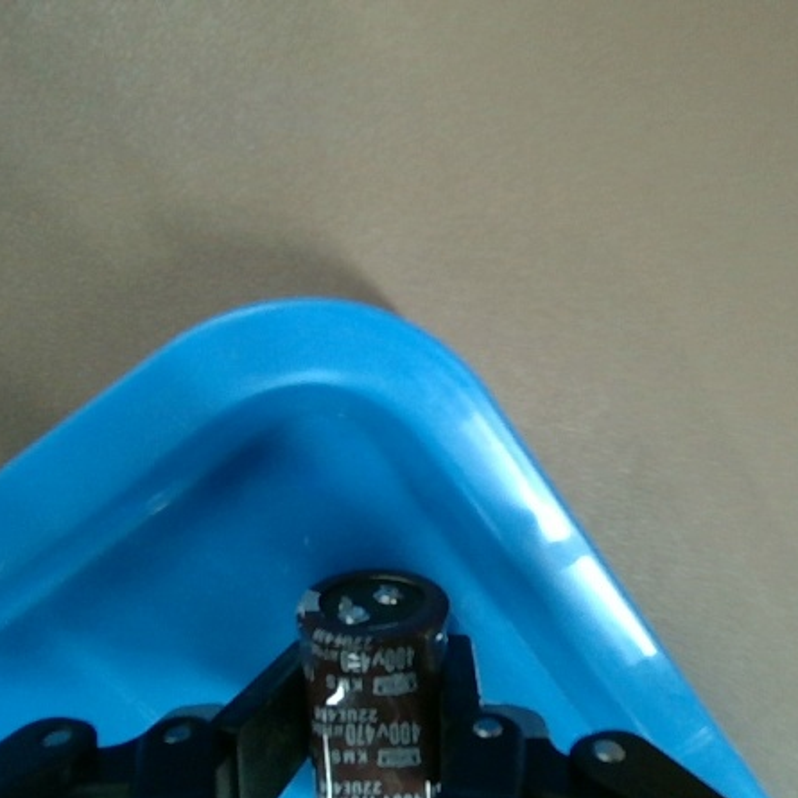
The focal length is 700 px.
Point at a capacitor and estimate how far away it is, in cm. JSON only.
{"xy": [370, 626], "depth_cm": 13.0}
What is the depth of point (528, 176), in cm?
13.9
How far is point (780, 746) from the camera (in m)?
0.183
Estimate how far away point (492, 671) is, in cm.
16.1
